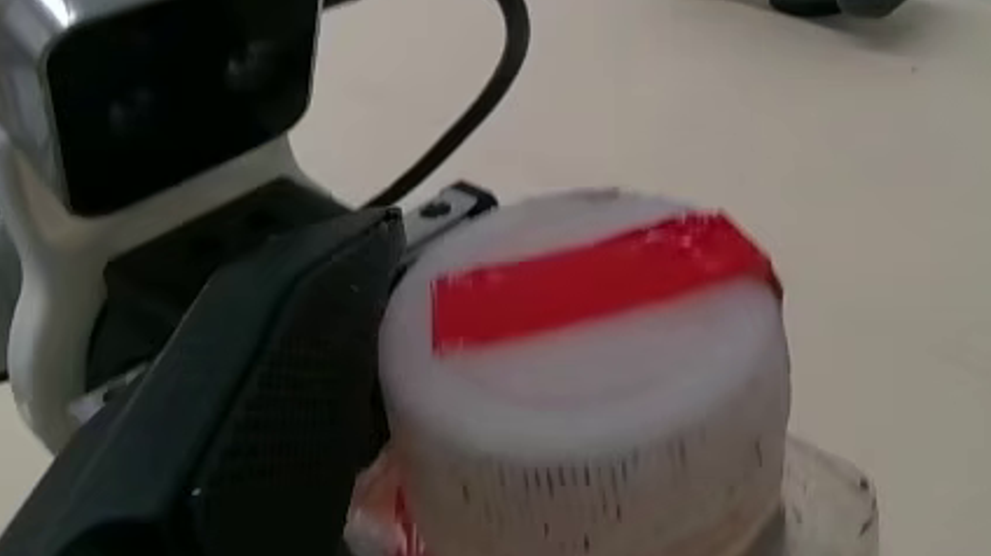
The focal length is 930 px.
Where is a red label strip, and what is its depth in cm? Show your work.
Position in the image: (487, 307)
Opposite edges: (433, 308), (757, 249)
Span in the image = sqrt((757 - 433)**2 + (308 - 249)**2) = 329 px
Actual span ~ 3.3 cm
Distance from the camera = focal length * actual span / span in the image = 930 * 3.3 / 329 = 9.3 cm
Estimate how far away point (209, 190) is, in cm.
15.3
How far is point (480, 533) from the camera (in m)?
0.084
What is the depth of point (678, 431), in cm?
8.0
